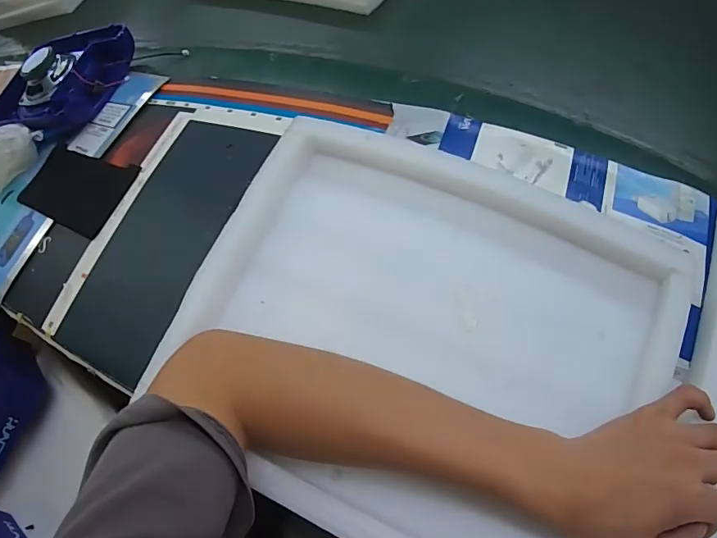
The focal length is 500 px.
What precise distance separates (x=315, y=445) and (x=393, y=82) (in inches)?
14.88

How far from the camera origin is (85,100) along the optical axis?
0.57 metres

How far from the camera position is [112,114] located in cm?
57.2

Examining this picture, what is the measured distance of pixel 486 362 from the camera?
0.34 m

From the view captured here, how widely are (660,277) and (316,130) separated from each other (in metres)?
0.30

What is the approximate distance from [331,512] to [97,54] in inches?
25.66

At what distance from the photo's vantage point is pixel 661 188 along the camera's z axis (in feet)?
1.30

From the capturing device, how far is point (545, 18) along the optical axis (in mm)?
543

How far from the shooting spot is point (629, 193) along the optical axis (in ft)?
1.31

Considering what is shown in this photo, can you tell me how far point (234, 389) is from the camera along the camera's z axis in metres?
0.29

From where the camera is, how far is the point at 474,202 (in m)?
0.39

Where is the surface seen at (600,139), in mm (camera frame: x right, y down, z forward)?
(237, -133, 439)

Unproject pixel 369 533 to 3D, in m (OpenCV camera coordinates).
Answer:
(0.011, 0.163, 0.282)

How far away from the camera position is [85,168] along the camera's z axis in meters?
0.69

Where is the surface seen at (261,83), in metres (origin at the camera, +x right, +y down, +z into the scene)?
(-0.102, -0.214, 0.539)
